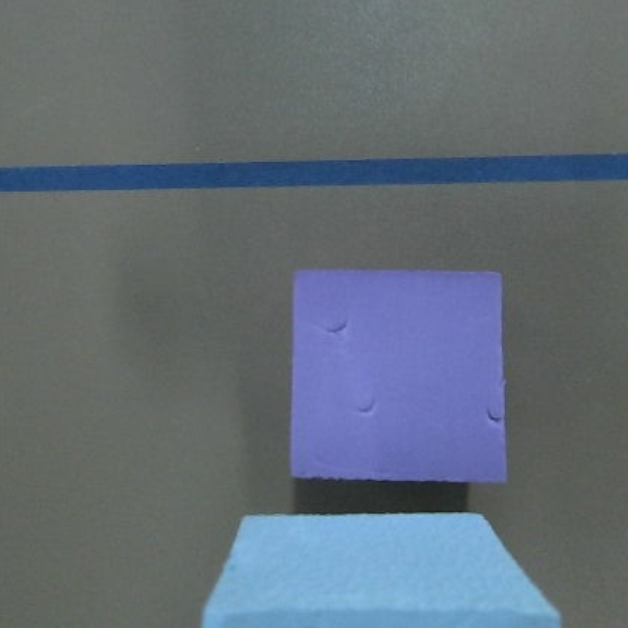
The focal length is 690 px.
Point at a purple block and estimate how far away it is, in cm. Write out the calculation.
Location: (398, 374)
Opposite edges: (291, 377), (504, 377)
Size in pixels = 504 - 291 = 213 px
Actual size ~ 6.1 cm
Distance from the camera = focal length * actual size / size in pixels = 690 * 6.1 / 213 = 19.8 cm
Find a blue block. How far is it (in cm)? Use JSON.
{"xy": [377, 572], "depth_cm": 13.4}
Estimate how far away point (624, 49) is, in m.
0.265
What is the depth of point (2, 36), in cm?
28.2
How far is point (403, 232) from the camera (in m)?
0.263
